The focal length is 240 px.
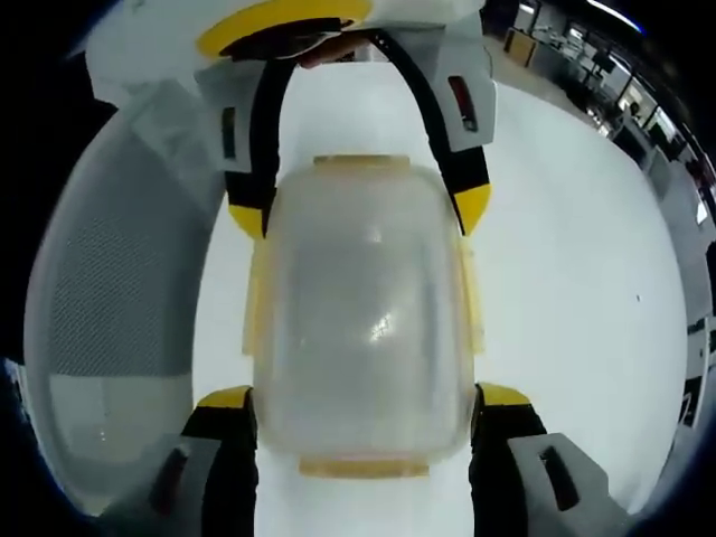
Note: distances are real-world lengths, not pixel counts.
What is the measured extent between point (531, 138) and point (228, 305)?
1.562 ft

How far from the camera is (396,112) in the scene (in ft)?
0.872

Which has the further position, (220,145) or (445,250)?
(445,250)

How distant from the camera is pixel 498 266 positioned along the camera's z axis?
19.3cm

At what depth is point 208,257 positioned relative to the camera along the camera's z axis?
0.199 metres

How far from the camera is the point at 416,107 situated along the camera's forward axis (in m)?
0.271

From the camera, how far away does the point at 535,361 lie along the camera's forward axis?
0.164 metres

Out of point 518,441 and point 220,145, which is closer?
point 518,441

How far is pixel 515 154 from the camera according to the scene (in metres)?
0.245

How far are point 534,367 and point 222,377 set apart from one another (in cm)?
27.9

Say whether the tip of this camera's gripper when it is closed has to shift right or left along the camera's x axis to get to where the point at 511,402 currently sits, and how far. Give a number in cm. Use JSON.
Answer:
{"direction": "right", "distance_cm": 5.1}

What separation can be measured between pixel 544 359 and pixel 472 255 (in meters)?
0.125

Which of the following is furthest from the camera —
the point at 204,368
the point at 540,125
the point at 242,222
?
the point at 540,125

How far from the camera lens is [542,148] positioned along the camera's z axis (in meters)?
0.258

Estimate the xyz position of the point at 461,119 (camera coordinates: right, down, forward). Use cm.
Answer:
(3.7, -5.8, 6.9)

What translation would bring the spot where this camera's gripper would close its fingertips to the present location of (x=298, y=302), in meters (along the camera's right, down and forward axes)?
(-0.049, -0.039, 0.005)

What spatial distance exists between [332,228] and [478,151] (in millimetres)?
94

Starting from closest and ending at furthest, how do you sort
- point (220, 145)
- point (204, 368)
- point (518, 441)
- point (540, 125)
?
1. point (518, 441)
2. point (220, 145)
3. point (204, 368)
4. point (540, 125)

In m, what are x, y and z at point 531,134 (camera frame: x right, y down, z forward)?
(0.284, -0.235, 0.269)

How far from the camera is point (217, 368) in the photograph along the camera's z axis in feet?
0.551

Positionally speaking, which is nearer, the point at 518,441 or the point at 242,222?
the point at 518,441

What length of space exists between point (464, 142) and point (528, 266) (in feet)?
0.570

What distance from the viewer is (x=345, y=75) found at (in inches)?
12.32

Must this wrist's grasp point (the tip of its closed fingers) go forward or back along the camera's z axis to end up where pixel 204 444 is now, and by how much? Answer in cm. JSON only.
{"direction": "back", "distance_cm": 8.0}

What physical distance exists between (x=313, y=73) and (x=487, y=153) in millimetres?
349

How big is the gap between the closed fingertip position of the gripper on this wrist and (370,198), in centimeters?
10.7

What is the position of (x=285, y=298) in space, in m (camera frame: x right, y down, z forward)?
(-0.045, 0.014, 0.132)
